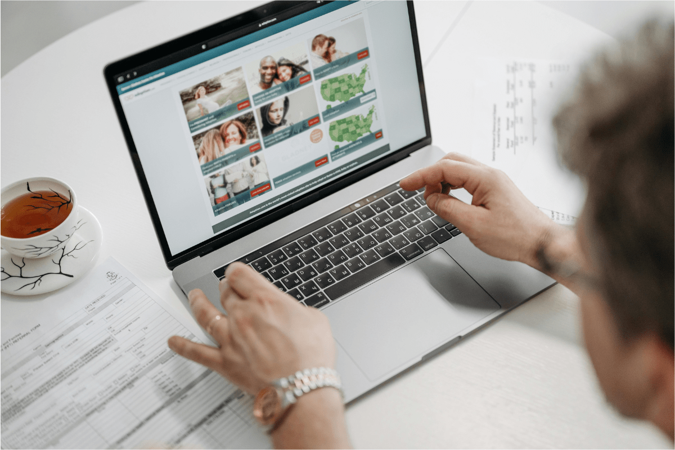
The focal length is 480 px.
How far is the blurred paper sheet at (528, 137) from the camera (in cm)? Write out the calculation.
Edges: (541, 60), (541, 208)
Actual span ≈ 29.9 cm
Apparent span = 208 − 60 = 148 px
Depth = focal length × actual span / apparent span = 480 × 29.9 / 148 = 97.0 cm
